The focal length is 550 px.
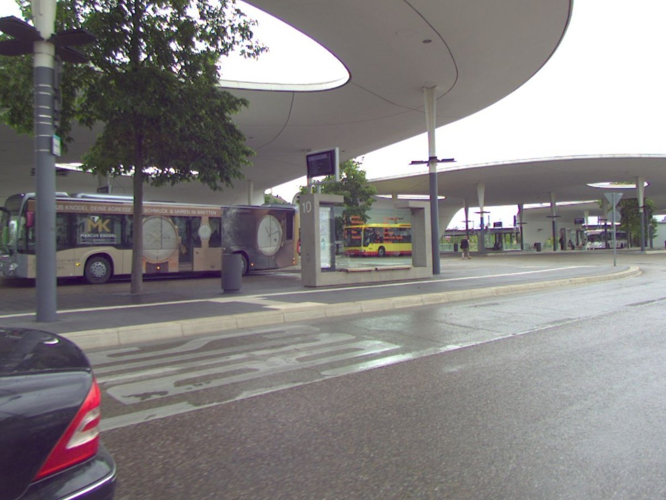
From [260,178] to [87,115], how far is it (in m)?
32.5

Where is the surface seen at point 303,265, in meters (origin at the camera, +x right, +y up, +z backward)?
(-0.84, -0.41, -15.51)

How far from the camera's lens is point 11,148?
97.8 ft

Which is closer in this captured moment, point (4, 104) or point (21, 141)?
point (4, 104)

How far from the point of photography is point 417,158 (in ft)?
71.9

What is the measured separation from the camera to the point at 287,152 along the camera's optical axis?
1376 inches

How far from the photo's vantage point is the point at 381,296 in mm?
11766

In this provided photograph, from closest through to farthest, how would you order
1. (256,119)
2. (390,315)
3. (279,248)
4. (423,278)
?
(390,315)
(423,278)
(279,248)
(256,119)

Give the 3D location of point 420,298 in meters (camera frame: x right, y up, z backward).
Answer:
(1.85, -1.00, -12.23)

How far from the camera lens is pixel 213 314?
29.2ft

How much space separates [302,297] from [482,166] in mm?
40453

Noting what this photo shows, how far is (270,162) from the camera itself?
127ft

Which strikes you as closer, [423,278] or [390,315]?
[390,315]

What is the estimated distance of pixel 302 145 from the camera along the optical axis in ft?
108

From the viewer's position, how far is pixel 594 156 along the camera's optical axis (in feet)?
150

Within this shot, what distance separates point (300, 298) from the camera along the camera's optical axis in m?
11.6

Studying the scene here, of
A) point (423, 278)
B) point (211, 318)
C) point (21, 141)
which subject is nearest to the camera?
point (211, 318)

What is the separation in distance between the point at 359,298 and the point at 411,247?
8303mm

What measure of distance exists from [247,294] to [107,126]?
538 cm

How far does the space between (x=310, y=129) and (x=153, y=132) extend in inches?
664

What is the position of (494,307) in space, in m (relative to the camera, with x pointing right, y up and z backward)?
(3.29, -1.12, -11.82)

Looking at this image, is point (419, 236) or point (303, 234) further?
point (419, 236)

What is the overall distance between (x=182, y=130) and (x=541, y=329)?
27.3 feet
